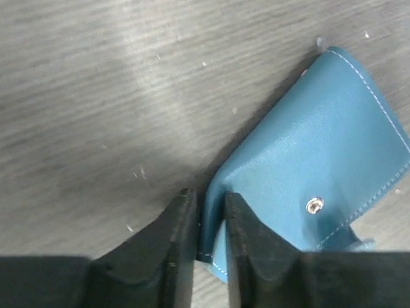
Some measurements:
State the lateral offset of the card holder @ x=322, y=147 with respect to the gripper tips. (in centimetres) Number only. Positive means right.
+4.9

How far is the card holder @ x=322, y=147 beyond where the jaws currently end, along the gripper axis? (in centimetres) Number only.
2.1

